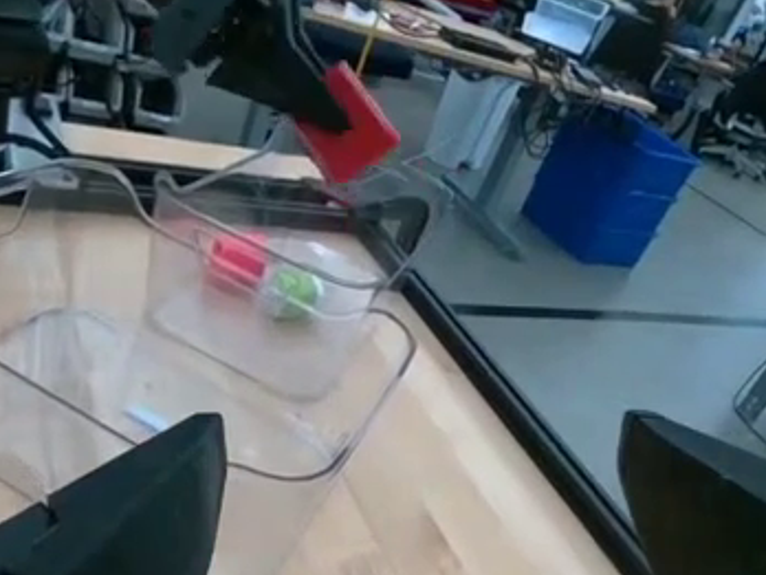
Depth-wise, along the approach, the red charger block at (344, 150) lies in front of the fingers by 32.6 cm.
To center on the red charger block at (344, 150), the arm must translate left.
